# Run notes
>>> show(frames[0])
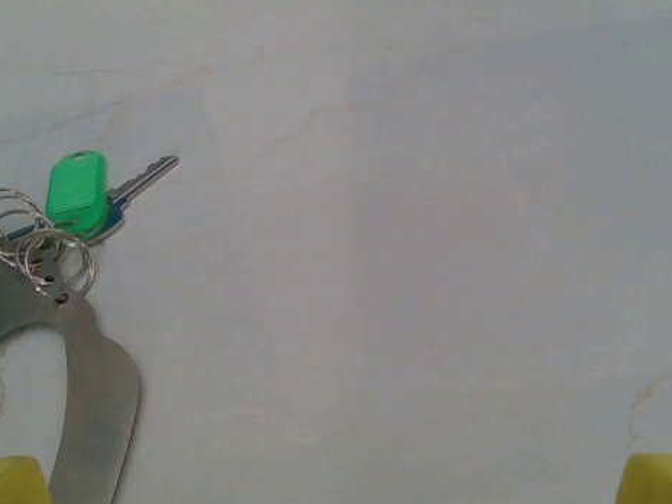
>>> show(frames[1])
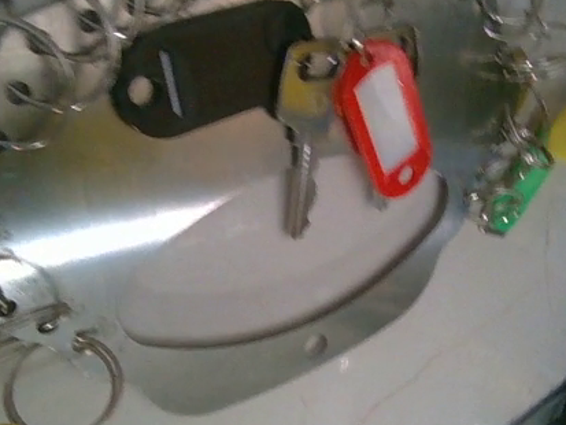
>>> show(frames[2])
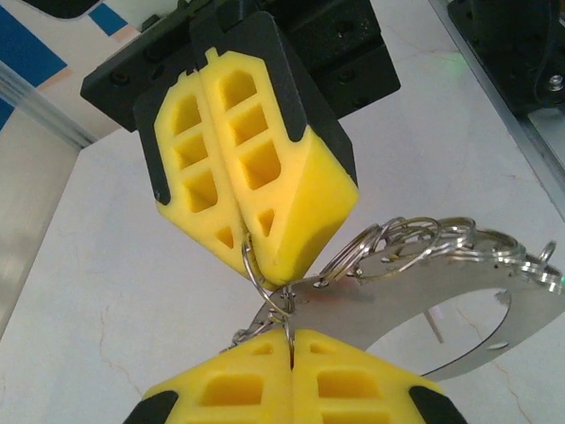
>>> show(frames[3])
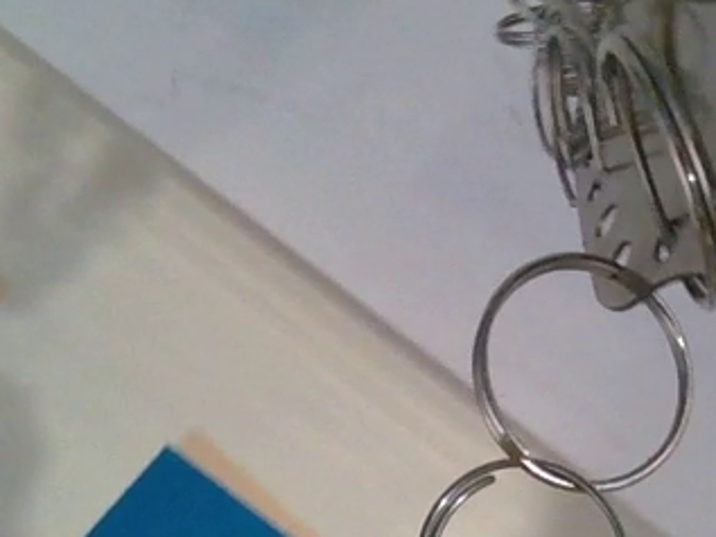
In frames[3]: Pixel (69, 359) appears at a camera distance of 0.535m.
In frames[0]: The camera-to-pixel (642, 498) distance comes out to 0.087m.
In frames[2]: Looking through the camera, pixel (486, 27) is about 0.333m away.
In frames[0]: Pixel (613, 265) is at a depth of 0.184m.
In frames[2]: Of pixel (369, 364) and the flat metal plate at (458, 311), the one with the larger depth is the flat metal plate at (458, 311).
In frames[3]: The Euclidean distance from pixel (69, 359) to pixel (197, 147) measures 0.143m.
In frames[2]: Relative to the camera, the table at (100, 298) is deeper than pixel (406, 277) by 0.378m.
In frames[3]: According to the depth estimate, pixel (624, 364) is 0.407m from the camera.
